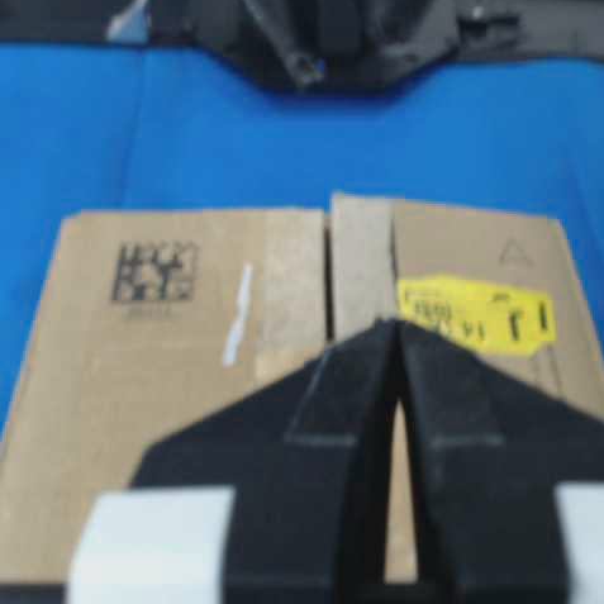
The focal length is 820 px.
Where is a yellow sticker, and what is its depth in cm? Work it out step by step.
Pixel: (488, 318)
Edge pixels: (399, 303), (554, 328)
Size in the image = √((554 - 399)² + (328 - 303)²) = 157 px
Physical size ≈ 6.0 cm
Depth = focal length × physical size / size in the image = 820 × 6.0 / 157 = 31.3 cm
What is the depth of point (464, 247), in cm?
33.0
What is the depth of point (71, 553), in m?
0.238
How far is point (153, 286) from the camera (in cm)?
30.6
